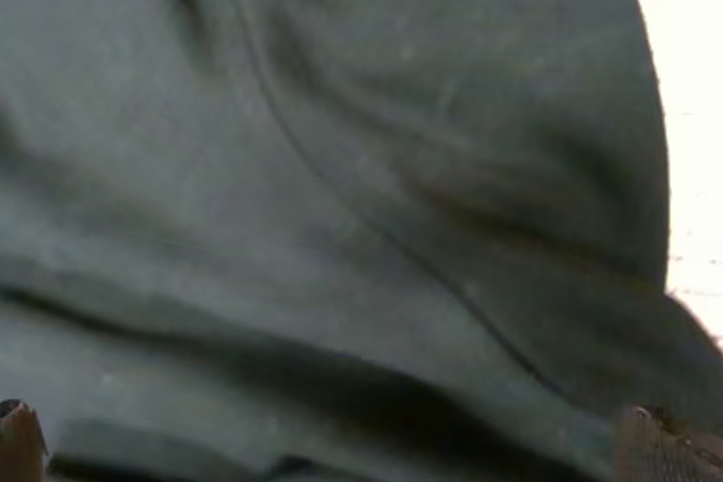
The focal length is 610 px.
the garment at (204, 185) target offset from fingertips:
left 3.7 cm, then up 0.2 cm, then forward 9.9 cm
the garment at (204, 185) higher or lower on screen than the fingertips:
higher
